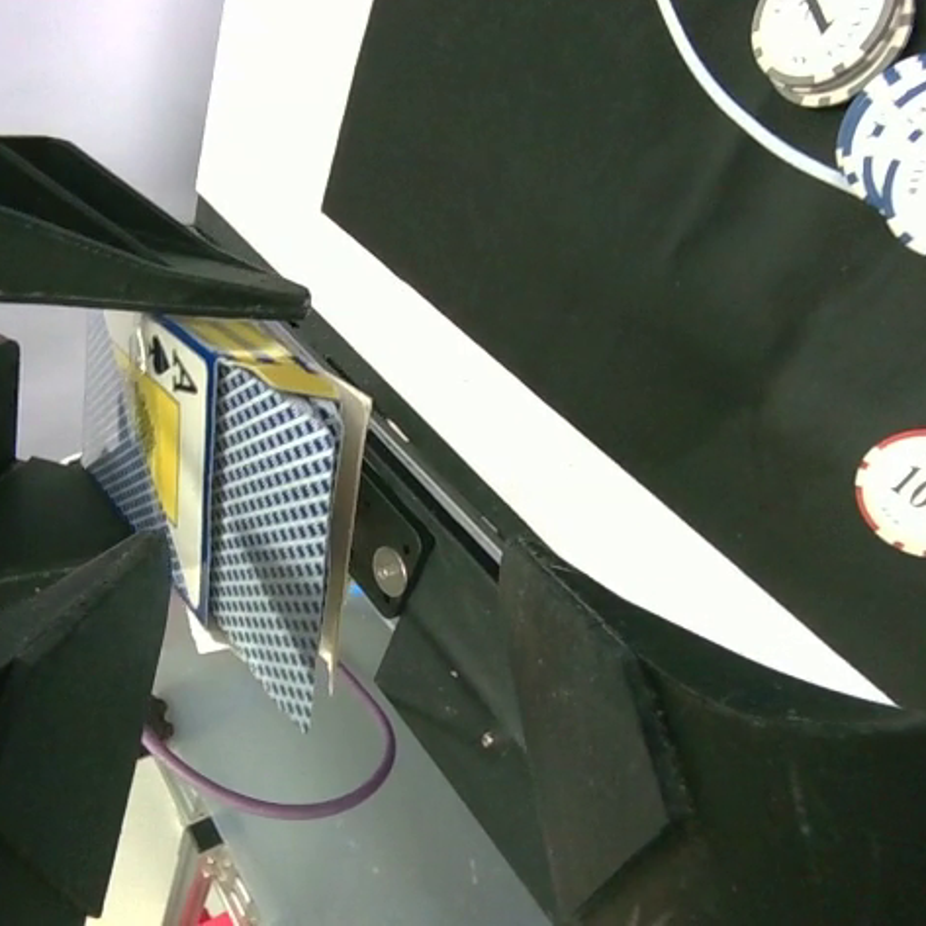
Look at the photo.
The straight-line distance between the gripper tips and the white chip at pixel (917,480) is 195 millimetres.
